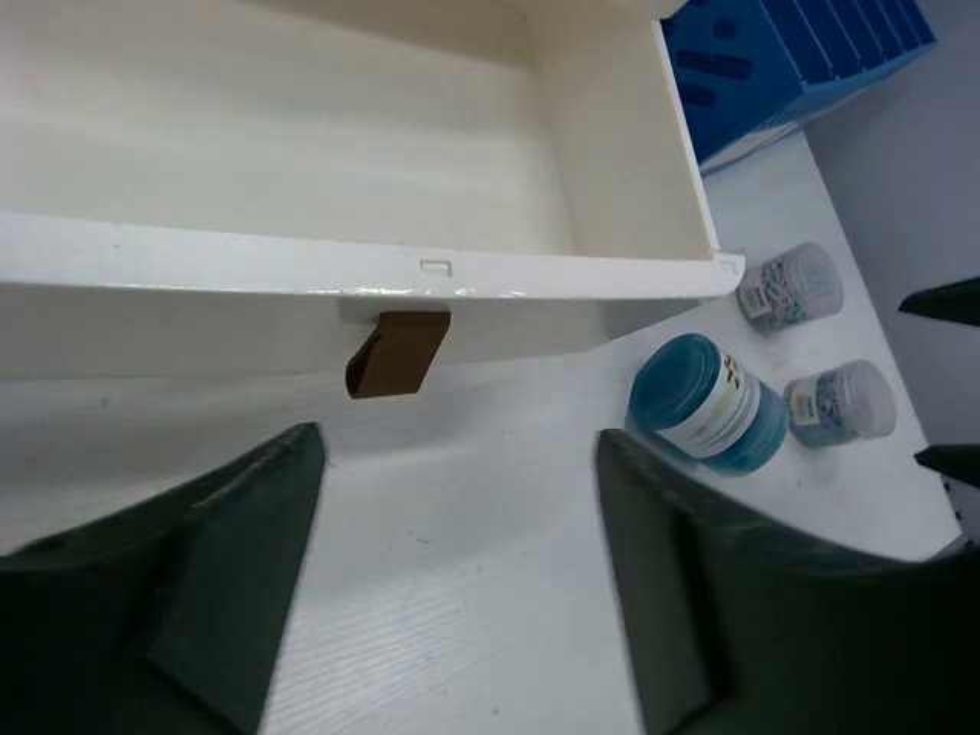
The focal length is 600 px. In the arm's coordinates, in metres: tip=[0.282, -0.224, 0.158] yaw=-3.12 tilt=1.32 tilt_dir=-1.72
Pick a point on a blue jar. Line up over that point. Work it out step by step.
Blue jar: pixel (695, 398)
Where the gripper would land: (290, 515)
Error right in the image ≈ 0.201 m
Error up in the image ≈ 0.074 m
Image right, in the arm's axes = (cos(yaw), sin(yaw)) = (cos(-3.12), sin(-3.12)) = (-1.000, -0.022)
Image up, in the arm's axes = (-sin(yaw), cos(yaw)) = (0.022, -1.000)
Move = error right · image right + error up · image up = 0.201 · (-1.000, -0.022) + 0.074 · (0.022, -1.000) = (-0.199, -0.078) m
Goal = tip + move = (0.282, -0.224) + (-0.199, -0.078) = (0.083, -0.302) m
Distance to move = √((-0.199)² + (-0.078)²) = 0.214 m
Lined up already (within 0.02 m)? 0.214 ≥ 0.02, so no
